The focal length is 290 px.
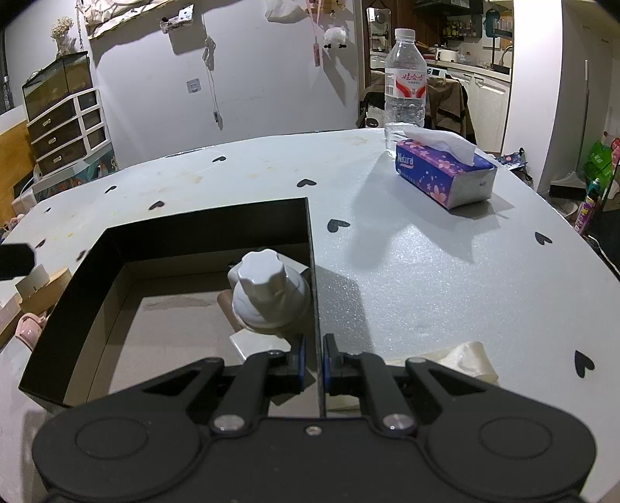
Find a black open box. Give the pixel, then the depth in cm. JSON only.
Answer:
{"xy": [209, 226], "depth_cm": 23.0}

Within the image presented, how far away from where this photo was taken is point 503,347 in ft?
0.59

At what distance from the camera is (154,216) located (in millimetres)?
364

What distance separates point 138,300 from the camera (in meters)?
0.24

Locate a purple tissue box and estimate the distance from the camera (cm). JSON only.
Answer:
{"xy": [445, 175], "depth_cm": 29.4}

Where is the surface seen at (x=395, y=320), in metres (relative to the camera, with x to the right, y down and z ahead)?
(0.060, 0.040, 0.210)

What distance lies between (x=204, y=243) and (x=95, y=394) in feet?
0.54

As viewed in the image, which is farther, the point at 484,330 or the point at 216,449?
the point at 484,330

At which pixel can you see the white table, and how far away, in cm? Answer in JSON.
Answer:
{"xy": [445, 271], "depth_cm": 24.5}

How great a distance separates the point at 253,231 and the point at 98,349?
0.17 meters

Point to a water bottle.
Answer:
[405, 83]

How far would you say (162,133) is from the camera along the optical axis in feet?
3.36

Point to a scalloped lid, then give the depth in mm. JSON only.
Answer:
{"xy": [269, 294], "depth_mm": 174}

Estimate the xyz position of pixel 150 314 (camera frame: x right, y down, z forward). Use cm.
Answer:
(-14.8, 4.2, 22.7)

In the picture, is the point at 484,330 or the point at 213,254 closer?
the point at 484,330

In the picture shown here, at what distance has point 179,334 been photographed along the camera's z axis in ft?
0.69

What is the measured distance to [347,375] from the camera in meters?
0.08

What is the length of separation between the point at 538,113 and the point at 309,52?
49.64 inches

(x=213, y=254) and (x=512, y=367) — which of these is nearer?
(x=512, y=367)

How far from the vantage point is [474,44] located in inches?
72.94

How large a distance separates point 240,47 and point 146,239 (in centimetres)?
102.3

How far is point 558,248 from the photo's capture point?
256 mm
